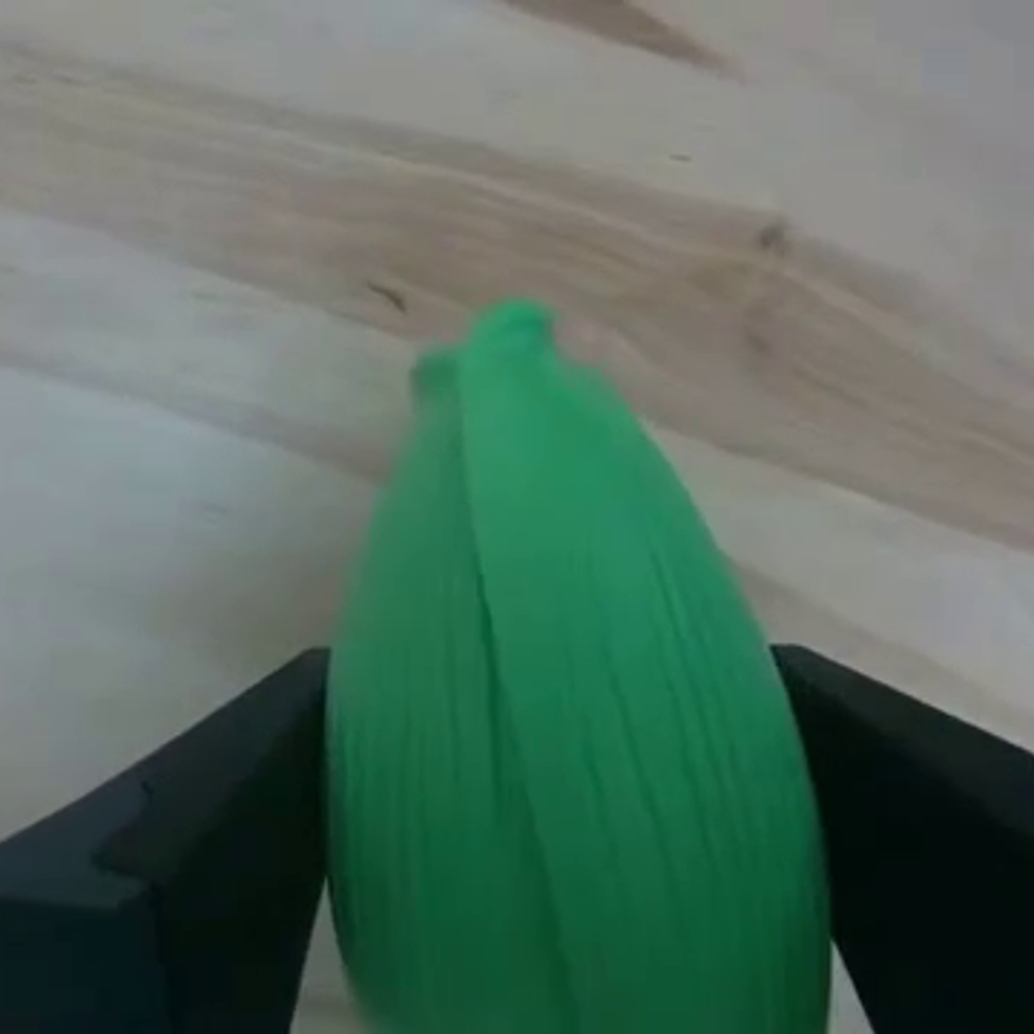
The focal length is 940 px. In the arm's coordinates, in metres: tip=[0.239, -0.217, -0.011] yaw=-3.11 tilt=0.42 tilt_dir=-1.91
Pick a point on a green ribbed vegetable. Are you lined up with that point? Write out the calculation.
Green ribbed vegetable: at (567, 776)
Going straight down, the gripper lands at: (556, 683)
Gap right in the image ≈ -0.008 m
Gap up in the image ≈ -0.002 m
Image right, in the arm's axes = (cos(yaw), sin(yaw)) = (cos(-3.11), sin(-3.11)) = (-1.000, -0.032)
Image up, in the arm's axes = (-sin(yaw), cos(yaw)) = (0.032, -1.000)
Move = gap right × image right + gap up × image up = -0.008 × (-1.000, -0.032) + (-0.002) × (0.032, -1.000) = (0.008, 0.002) m
New position = tip + move = (0.239, -0.217) + (0.008, 0.002) = (0.247, -0.215) m
Distance to move = √(0.008² + 0.002²) = 0.008 m
Lined up (within 0.02 m)? 0.008 < 0.02, so yes
